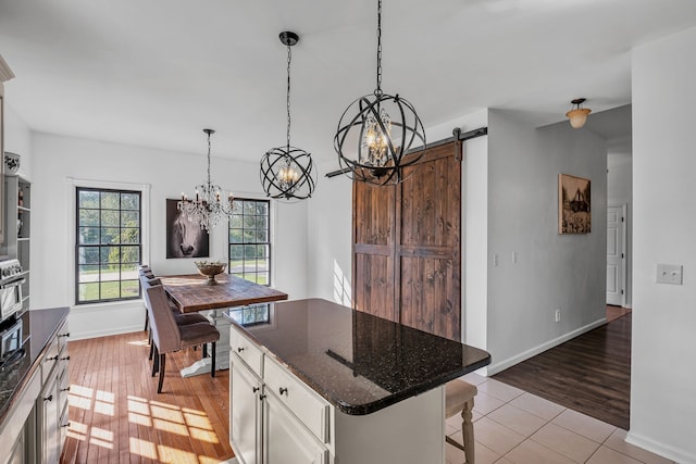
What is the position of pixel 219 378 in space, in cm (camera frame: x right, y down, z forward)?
(-123, 140, 333)

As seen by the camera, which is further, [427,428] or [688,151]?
[688,151]

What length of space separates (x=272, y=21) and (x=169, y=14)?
0.57 metres

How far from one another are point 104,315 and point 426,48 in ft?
16.8

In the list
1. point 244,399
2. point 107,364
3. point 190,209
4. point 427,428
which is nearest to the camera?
point 427,428

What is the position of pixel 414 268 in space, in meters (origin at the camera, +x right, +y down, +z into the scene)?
(0.78, 0.43, 4.05)

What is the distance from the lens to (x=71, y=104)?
11.0 ft

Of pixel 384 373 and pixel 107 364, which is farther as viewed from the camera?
pixel 107 364

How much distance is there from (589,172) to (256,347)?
4.90m

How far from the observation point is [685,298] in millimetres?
2074

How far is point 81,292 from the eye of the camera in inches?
183

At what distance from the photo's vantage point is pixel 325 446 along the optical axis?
3.77ft

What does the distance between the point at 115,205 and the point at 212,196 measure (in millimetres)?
1275

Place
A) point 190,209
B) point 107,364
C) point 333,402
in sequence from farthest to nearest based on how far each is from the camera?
point 190,209 → point 107,364 → point 333,402

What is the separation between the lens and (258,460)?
1.65m

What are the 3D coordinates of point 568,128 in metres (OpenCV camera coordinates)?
(2.68, -1.26, 4.24)

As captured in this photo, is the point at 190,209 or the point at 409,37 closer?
the point at 409,37

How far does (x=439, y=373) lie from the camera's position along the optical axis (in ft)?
4.04

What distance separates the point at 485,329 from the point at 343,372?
2.55 metres

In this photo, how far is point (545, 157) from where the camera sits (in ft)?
13.1

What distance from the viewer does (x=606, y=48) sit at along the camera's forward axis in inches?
89.7

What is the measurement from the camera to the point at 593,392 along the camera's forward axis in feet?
9.82

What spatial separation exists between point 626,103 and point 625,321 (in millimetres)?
3677
